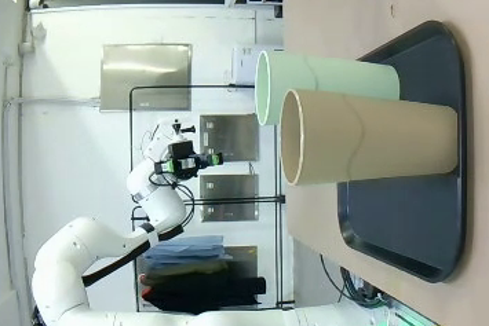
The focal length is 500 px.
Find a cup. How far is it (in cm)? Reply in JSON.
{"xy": [339, 136], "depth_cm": 40.2}
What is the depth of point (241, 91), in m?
4.62
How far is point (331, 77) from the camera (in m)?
0.53
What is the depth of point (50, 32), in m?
4.20
